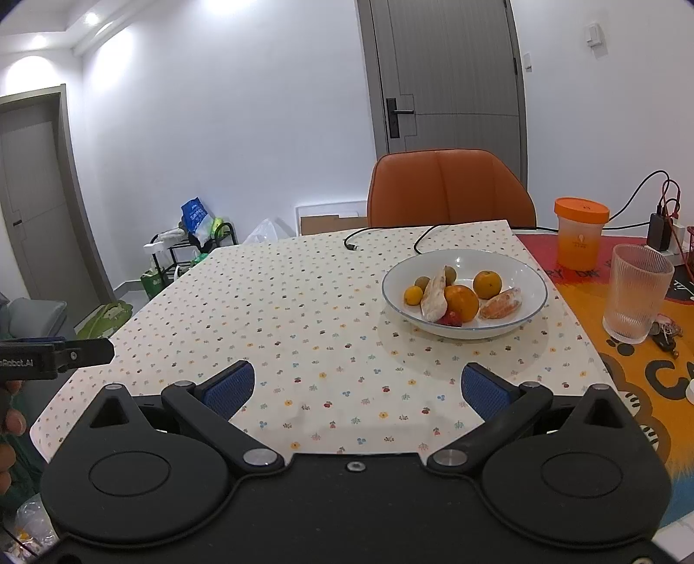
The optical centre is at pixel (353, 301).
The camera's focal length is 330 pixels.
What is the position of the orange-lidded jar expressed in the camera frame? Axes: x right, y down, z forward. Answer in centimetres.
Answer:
(35.0, -10.8, 40.7)
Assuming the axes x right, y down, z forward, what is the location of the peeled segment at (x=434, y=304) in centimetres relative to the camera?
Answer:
(8.7, 1.8, 35.3)
